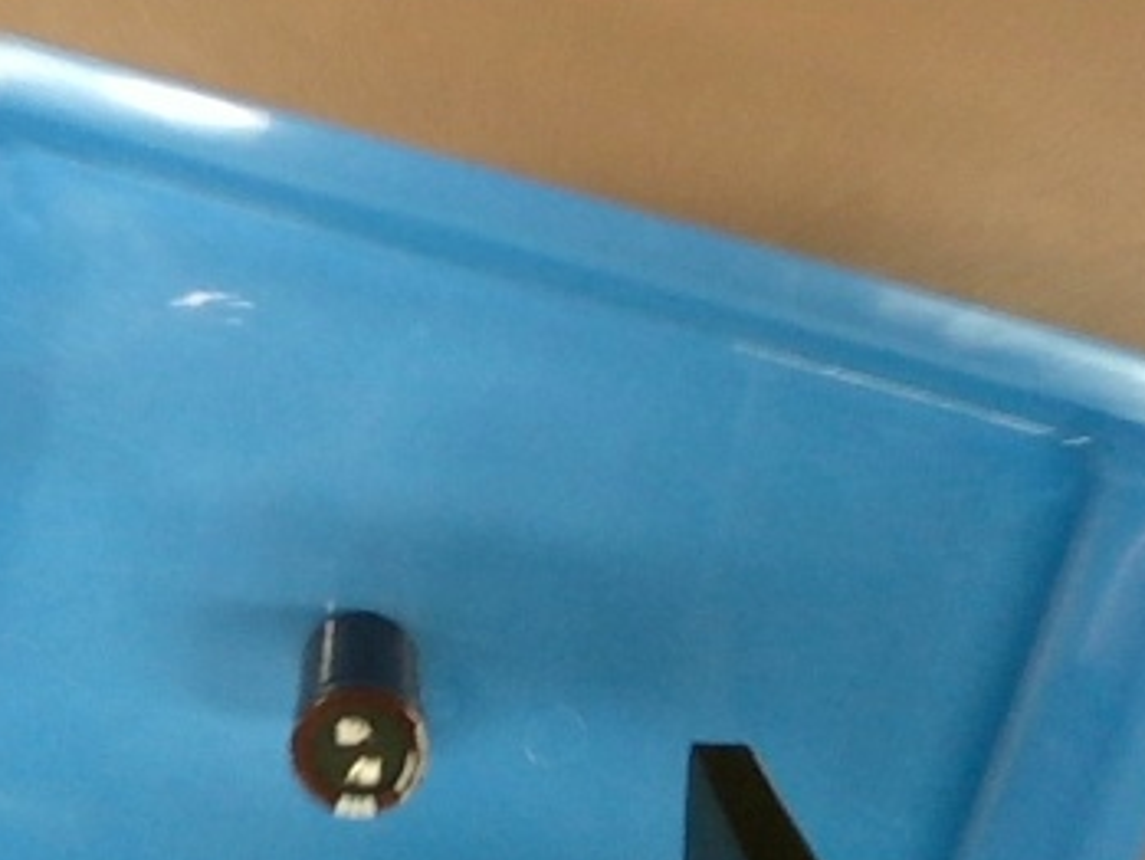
Teleop here, how wide is the capacitor so I can set the jaws?
=> 26 millimetres.
Depth to the blue tray, please.
=> 301 millimetres.
